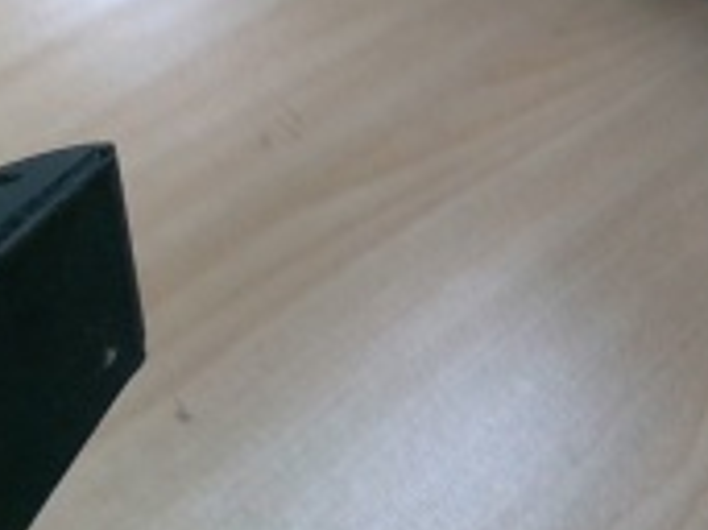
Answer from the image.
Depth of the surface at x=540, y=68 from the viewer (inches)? Around 10.2in
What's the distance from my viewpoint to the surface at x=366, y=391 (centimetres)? Around 21.8cm
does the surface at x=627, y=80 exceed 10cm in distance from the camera Yes
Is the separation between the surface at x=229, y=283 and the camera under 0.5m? Yes
